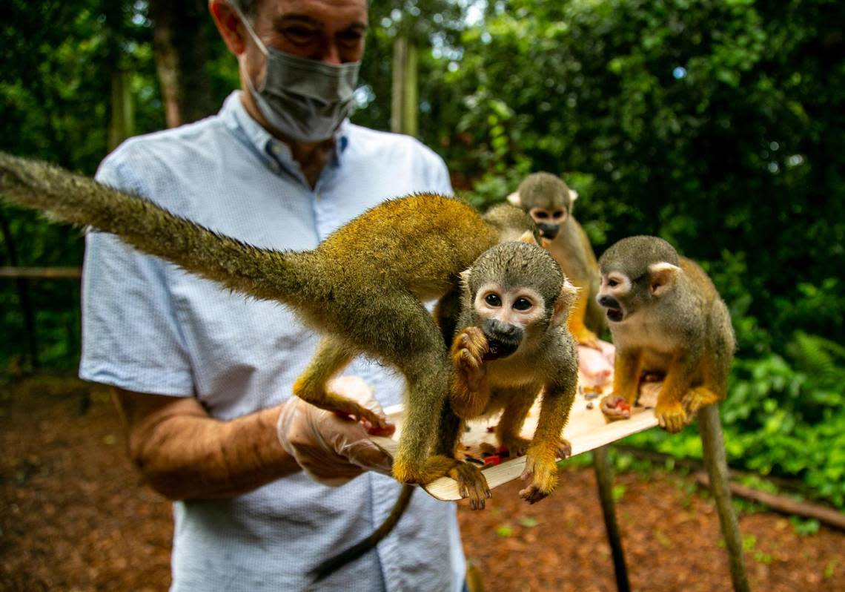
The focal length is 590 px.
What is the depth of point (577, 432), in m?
0.344
